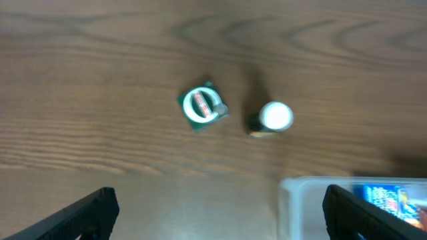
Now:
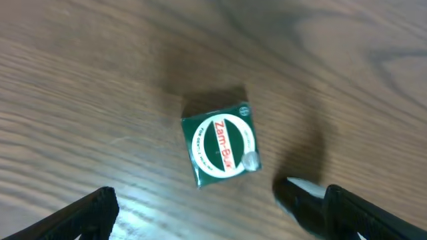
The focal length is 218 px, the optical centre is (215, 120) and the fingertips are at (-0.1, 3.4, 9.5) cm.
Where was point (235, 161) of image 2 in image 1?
[211, 110]
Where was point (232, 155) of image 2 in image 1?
[208, 108]
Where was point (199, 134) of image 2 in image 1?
[186, 101]
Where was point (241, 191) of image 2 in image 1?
[223, 133]
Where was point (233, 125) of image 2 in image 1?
[204, 92]
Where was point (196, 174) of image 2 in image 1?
[191, 126]
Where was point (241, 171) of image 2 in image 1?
[216, 115]
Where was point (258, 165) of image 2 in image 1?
[225, 110]
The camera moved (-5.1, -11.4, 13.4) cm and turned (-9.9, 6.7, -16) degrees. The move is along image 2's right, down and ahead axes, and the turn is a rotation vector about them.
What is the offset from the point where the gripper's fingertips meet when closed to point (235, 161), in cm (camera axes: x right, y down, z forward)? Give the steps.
Match in image 1: (211, 110)
Lens distortion: small
With the camera's turn undone = (211, 110) rotated by (9.9, -6.7, 16) degrees = (194, 67)
Parallax in y = 67 - 161 = -94 px
Pixels from centre = 67 - 120 = -53 px
Depth = (focal length × move down - pixels from centre × move ahead) / parallax = (218 × (-11.4) - (-53) × 13.4) / (-94) = (-2485.2 - (-710.2)) / (-94) = -1775 / (-94) = 18.9 cm
Right of the camera = (x - centre x) × depth / focal length = (235 - 215) × 18.9 / 218 = 1.7 cm
Down from the camera = (y - centre y) × depth / focal length = (161 - 120) × 18.9 / 218 = 3.6 cm
From the fingertips = (right, down, depth) - fingertips = (1.7, 3.6, 18.9) - (-0.1, 3.4, 9.5) = (1.8, 0.2, 9.4) cm
Would closing now pinch that exact spot? no
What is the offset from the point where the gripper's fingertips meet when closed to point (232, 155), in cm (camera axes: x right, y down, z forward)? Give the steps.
Match in image 1: (208, 108)
Lens distortion: small
With the camera's turn undone = (208, 108) rotated by (9.9, -6.7, 16) degrees = (191, 64)
Parallax in y = 64 - 155 = -91 px
Pixels from centre = 64 - 120 = -56 px
Depth = (focal length × move down - pixels from centre × move ahead) / parallax = (218 × (-11.4) - (-56) × 13.4) / (-91) = (-2485.2 - (-750.4)) / (-91) = -1734.8 / (-91) = 19.1 cm
Right of the camera = (x - centre x) × depth / focal length = (232 - 215) × 19.1 / 218 = 1.5 cm
Down from the camera = (y - centre y) × depth / focal length = (155 - 120) × 19.1 / 218 = 3.1 cm
From the fingertips = (right, down, depth) - fingertips = (1.5, 3.1, 19.1) - (-0.1, 3.4, 9.5) = (1.6, -0.3, 9.6) cm
Would closing now pinch that exact spot? no
